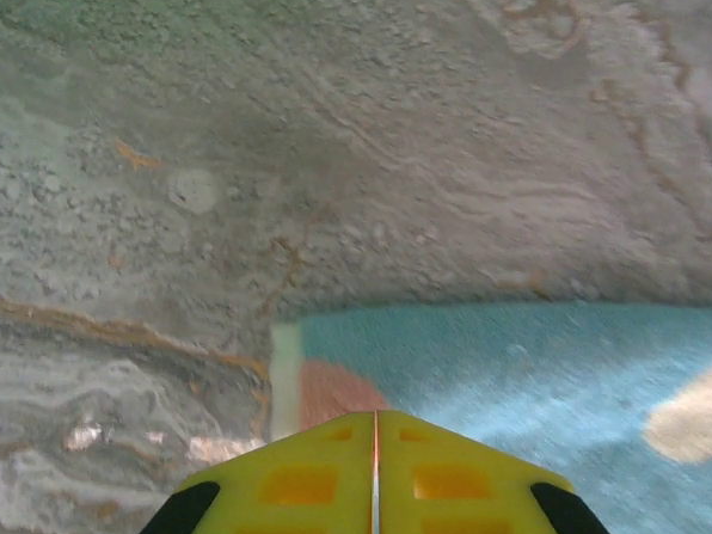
distance the towel at (x=520, y=380) to point (x=182, y=473) (cm) = 9.3
Euclidean point (x=658, y=317)–point (x=178, y=172) (cm) = 13.7
point (x=289, y=521) / point (x=183, y=439) distance (cm) = 7.1
the towel at (x=520, y=380) depth value (cm) = 12.7
